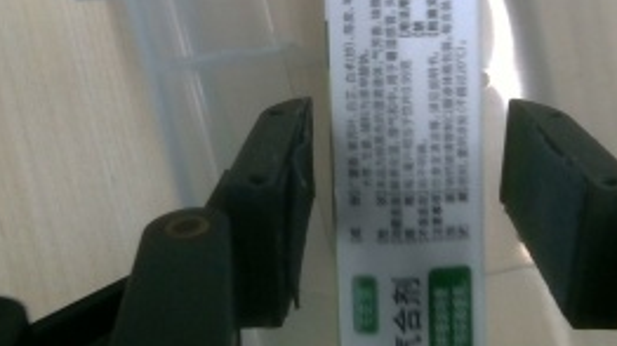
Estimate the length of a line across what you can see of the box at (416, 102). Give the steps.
Actual size ≈ 2.5 cm
Opposite edges: (332, 106), (478, 100)
Apparent size = √((478 − 332)² + (106 − 100)²) = 146 px
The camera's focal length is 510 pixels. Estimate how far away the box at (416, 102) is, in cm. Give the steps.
Distance = focal length × actual size ÷ apparent size = 510 × 2.5 ÷ 146 = 8.7 cm
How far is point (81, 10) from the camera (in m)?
0.189
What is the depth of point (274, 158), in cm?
7.9
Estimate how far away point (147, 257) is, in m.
0.060
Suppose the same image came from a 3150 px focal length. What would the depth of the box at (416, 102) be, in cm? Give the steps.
Distance = focal length × actual size ÷ apparent size = 3150 × 2.5 ÷ 146 = 53.9 cm
